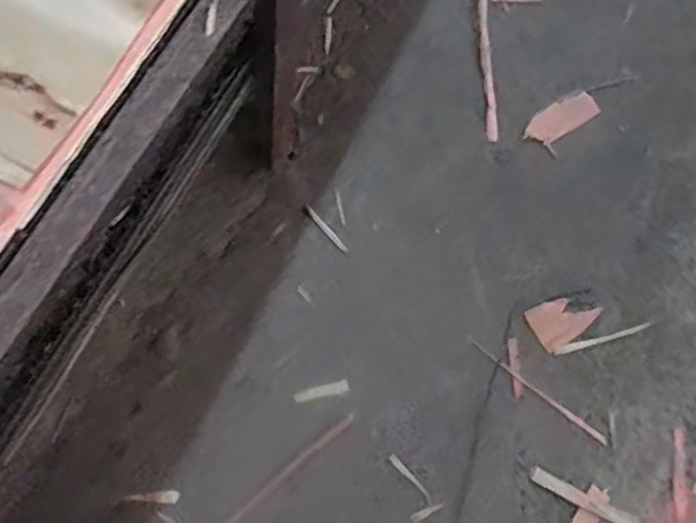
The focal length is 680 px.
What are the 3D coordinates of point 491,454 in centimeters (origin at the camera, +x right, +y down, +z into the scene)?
(30.6, 41.0, 144.7)

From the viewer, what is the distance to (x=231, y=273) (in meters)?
1.529

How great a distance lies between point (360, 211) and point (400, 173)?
0.478ft

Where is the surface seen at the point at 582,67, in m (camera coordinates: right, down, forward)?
(0.626, -0.517, 1.811)

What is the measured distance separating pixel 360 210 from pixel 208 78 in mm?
718

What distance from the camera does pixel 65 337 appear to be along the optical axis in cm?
103.2

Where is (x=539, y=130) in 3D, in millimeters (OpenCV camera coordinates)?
(488, -334, 1731)

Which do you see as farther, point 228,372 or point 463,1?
point 463,1

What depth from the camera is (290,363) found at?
147.7cm

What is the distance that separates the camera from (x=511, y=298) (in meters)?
1.550

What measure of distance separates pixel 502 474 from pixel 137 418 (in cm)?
76.9

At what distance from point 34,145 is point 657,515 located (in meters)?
1.403

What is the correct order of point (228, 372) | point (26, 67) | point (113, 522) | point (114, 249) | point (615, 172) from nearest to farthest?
point (26, 67) < point (114, 249) < point (113, 522) < point (228, 372) < point (615, 172)

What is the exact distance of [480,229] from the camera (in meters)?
1.620

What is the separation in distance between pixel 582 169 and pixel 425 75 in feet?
1.522

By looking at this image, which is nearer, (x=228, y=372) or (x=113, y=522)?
(x=113, y=522)

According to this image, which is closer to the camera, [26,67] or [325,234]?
[26,67]

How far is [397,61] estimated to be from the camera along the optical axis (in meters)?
1.767

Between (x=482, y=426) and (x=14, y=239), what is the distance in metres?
1.034

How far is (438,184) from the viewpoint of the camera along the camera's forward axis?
5.429 ft

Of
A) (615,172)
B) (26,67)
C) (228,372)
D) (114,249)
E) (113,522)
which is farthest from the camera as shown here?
(615,172)

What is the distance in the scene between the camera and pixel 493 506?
1.418 meters

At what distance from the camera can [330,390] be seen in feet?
4.803
